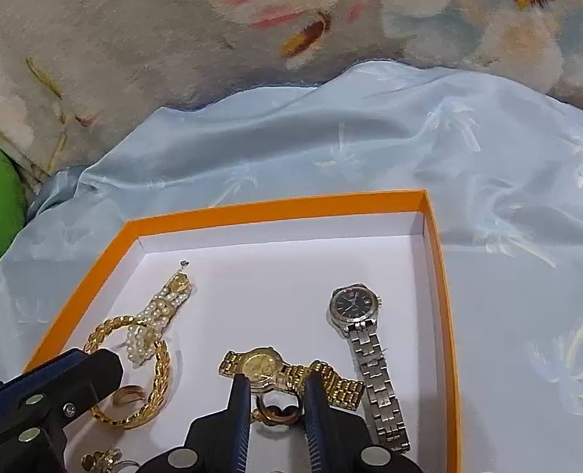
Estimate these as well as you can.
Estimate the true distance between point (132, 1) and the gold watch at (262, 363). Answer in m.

0.333 m

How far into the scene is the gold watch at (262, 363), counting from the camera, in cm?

16.4 cm

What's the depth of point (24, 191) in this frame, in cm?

44.3 cm

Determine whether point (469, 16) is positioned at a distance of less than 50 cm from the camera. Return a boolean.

True

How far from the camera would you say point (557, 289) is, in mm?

160 mm

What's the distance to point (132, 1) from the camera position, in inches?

11.0 in

